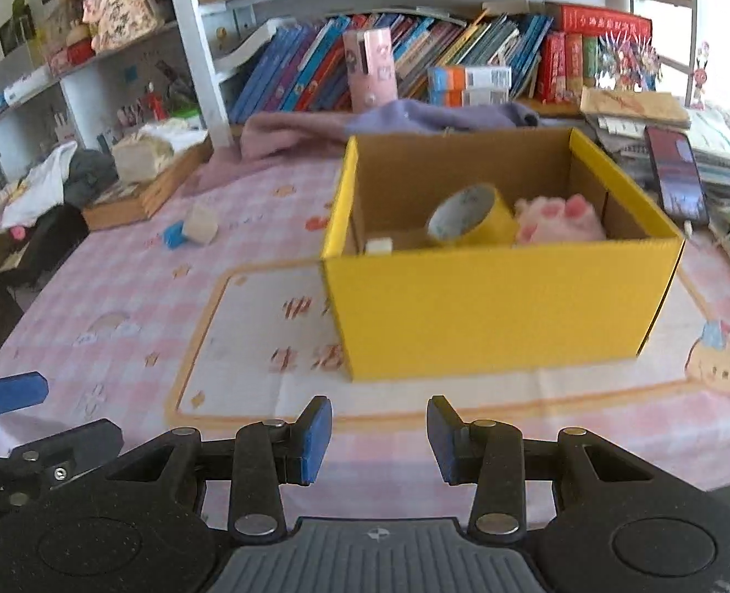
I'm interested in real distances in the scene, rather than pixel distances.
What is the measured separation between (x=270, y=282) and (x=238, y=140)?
1.523 ft

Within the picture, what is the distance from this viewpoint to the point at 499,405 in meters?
0.279

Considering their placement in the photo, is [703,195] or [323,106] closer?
[703,195]

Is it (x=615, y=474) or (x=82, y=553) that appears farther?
(x=615, y=474)

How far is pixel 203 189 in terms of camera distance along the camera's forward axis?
24.87 inches

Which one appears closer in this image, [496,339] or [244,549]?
[244,549]

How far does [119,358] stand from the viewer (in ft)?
1.206

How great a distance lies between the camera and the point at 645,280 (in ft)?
0.758

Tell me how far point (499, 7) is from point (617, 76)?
25.8 centimetres

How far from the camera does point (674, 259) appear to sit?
0.218 m

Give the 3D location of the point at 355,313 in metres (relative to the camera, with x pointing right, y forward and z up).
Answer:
(-0.006, 0.262, -0.011)

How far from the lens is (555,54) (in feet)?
2.052

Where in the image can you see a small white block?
(379, 245)

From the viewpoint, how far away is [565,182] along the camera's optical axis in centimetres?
40.1

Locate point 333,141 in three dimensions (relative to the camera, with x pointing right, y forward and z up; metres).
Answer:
(-0.052, 0.641, 0.254)

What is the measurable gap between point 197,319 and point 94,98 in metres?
0.853

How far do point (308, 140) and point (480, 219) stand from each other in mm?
395

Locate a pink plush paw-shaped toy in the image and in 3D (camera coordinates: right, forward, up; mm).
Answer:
(560,220), at (167, 320, 66)

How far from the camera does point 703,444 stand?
0.743 ft
